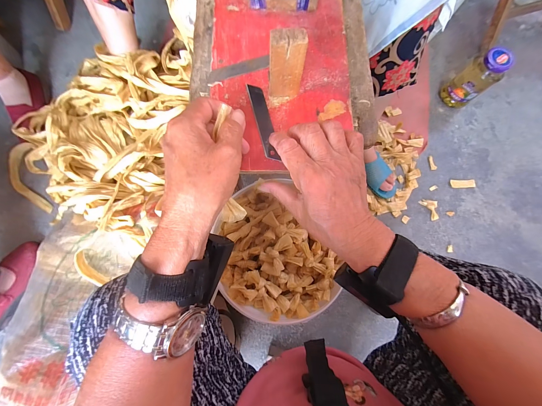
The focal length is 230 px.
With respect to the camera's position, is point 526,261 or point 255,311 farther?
point 526,261

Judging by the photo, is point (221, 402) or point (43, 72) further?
point (43, 72)

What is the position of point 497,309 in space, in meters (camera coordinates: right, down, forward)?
(0.187, 0.088, 0.194)

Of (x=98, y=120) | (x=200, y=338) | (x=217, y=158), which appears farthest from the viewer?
(x=98, y=120)

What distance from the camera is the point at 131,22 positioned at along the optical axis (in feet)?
2.022

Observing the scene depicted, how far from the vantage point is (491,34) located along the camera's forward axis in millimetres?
811

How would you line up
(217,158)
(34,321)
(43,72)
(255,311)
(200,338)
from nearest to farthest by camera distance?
(217,158), (200,338), (255,311), (34,321), (43,72)

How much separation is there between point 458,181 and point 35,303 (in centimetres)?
115.5

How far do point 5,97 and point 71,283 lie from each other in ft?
1.997

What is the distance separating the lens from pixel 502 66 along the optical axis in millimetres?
633

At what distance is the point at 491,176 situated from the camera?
0.754 meters

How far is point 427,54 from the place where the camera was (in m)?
0.841

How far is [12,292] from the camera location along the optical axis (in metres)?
0.604

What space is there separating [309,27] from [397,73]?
1.082ft

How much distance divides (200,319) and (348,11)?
0.419m

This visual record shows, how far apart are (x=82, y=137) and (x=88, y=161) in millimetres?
70

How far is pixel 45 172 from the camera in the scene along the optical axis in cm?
68.4

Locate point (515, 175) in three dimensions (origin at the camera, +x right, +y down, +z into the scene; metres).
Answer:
(0.788, -0.089, 0.757)

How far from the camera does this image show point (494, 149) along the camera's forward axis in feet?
2.546

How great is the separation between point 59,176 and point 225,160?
74.3 centimetres

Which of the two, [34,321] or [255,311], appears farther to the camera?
[34,321]

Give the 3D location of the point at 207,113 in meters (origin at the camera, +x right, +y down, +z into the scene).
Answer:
(-0.057, -0.080, 0.209)

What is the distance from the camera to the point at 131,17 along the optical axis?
609 mm
